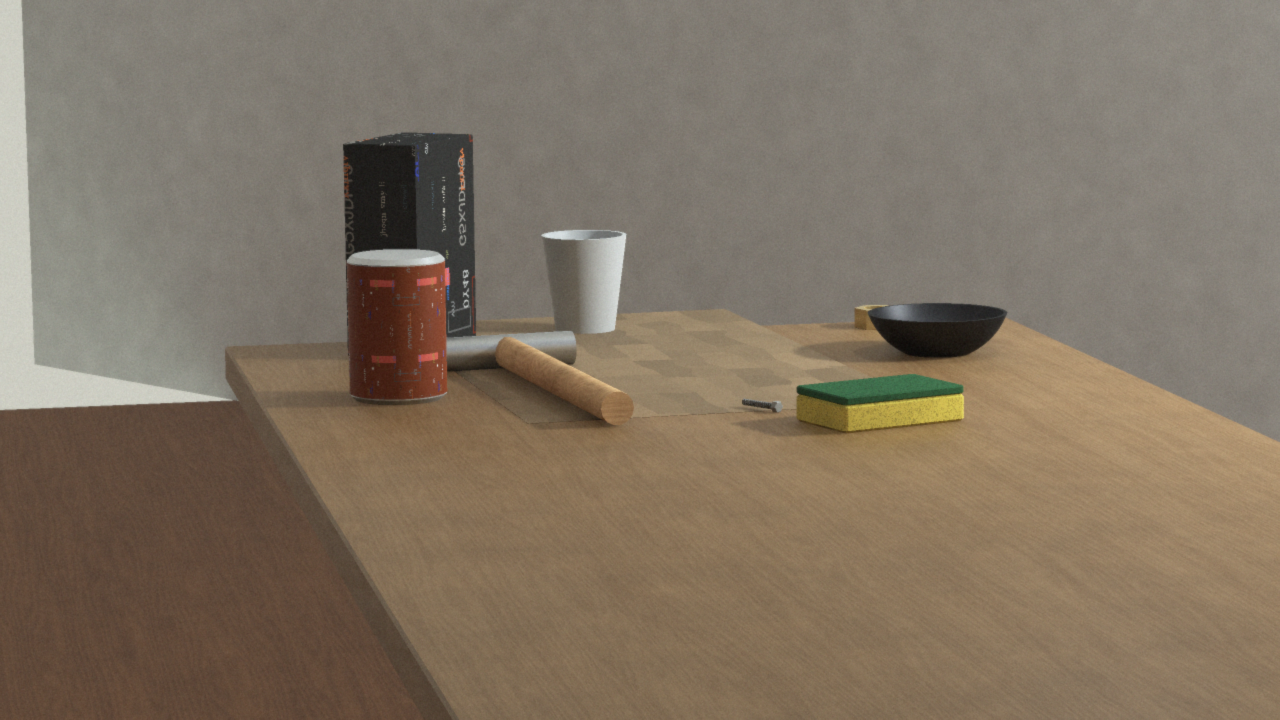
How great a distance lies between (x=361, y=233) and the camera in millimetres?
2991

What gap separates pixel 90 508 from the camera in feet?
20.567

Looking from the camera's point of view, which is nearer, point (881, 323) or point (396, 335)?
point (396, 335)

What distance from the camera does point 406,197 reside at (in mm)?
2970

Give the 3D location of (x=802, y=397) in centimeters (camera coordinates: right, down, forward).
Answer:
(11.8, 2.7, 266.4)

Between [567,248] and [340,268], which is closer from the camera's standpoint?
[567,248]

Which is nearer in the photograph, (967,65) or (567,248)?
(567,248)

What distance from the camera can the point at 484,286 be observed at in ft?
22.297

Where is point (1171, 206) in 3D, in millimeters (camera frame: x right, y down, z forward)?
(809, -234, 5605)

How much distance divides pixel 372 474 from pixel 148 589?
319.6 cm

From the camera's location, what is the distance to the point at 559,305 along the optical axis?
312.9cm

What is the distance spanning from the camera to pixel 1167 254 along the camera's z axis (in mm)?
5621

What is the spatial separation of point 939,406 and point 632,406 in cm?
22.1

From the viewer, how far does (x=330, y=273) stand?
7125mm

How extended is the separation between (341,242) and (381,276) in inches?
171.72

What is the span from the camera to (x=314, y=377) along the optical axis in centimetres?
290.4

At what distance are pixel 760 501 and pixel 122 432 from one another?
478.0 cm
